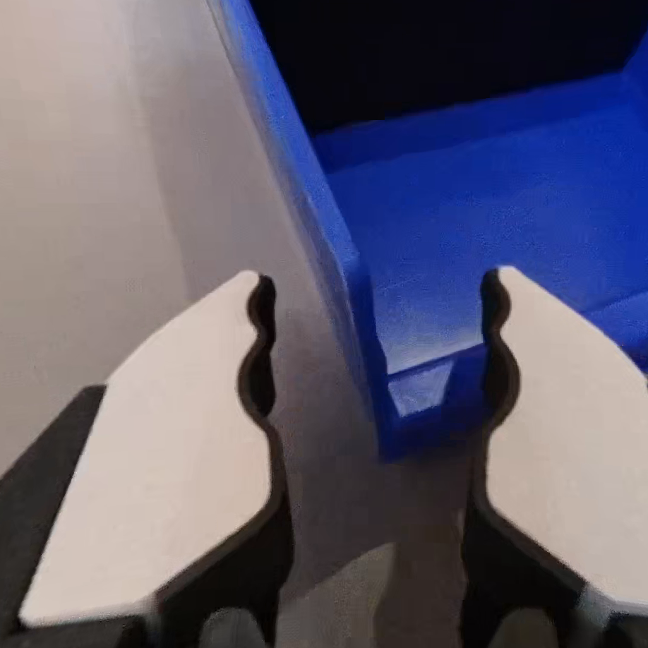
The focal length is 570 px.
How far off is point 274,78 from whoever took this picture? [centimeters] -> 13 cm
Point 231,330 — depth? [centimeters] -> 11 cm
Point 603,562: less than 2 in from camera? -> No
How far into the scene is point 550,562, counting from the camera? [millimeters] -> 63 mm
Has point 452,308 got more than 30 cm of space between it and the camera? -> No
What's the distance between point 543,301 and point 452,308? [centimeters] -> 10 cm
